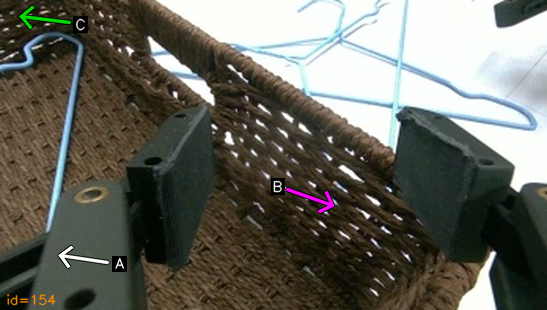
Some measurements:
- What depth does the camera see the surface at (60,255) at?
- approx. 5.9 cm
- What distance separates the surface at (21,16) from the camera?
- approx. 30.8 cm
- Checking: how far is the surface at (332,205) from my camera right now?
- approx. 16.6 cm
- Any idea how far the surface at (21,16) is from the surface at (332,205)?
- approx. 32.5 cm
